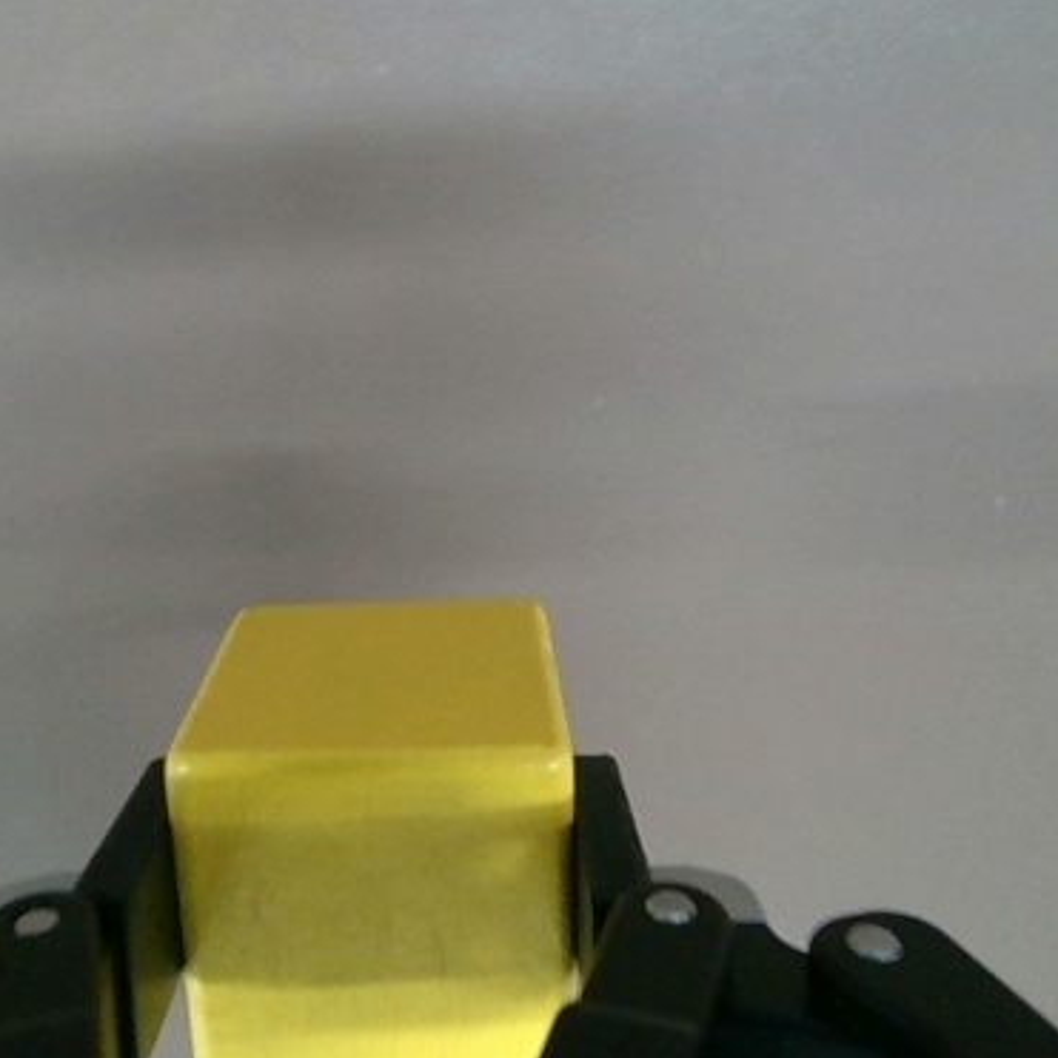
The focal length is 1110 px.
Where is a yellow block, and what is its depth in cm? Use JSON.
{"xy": [369, 759], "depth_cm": 13.1}
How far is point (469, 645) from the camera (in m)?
0.159
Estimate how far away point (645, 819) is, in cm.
35.5
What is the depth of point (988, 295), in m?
0.298
